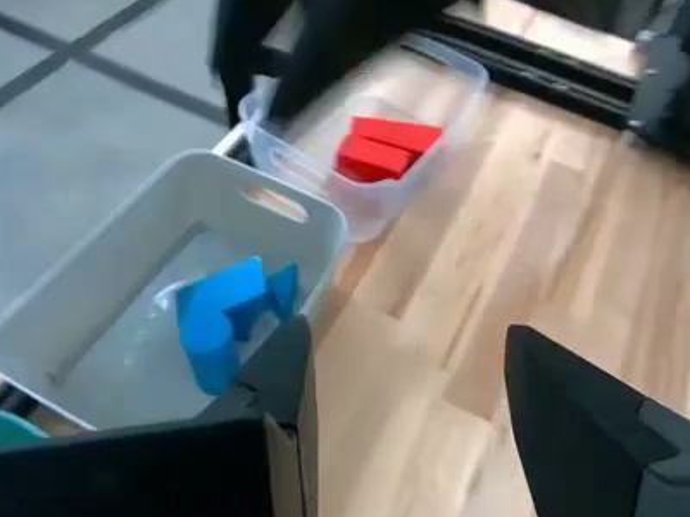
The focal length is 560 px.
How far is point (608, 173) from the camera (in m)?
0.557
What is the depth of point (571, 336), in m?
0.438
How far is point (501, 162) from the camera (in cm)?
54.6
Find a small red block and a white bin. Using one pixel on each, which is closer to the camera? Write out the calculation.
Small red block: at (409, 137), depth ≈ 50.6 cm
White bin: at (80, 343), depth ≈ 37.1 cm
Depths: 37.1 < 50.6
Closer to the camera: white bin
